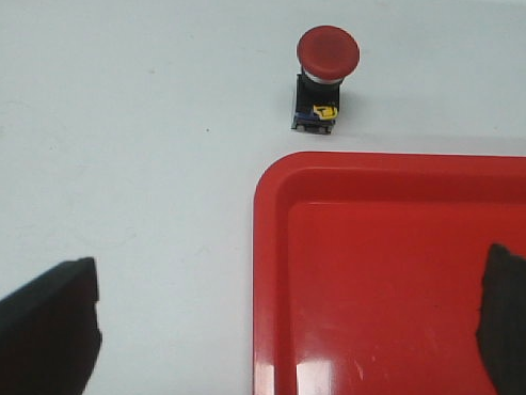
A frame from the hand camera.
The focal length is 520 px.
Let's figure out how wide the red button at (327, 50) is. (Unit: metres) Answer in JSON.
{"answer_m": 0.038}
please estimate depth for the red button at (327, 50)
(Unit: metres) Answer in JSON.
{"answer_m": 0.321}
